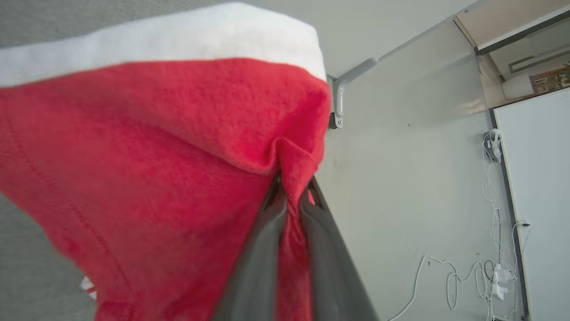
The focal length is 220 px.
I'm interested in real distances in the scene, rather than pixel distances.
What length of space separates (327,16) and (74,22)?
1.835ft

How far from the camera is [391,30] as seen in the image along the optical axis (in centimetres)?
60.5

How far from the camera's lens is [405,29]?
1.971 feet

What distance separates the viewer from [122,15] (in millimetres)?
188

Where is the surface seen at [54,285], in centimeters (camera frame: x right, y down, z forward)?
(-15.1, 8.3, 13.7)

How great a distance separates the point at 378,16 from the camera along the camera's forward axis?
573 mm

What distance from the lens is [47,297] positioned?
134 mm

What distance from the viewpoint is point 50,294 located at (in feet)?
0.443

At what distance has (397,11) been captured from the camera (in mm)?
567

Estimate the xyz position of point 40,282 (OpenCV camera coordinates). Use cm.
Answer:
(-15.7, 8.0, 13.3)

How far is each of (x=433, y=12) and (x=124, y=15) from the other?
705mm

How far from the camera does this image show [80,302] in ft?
0.474
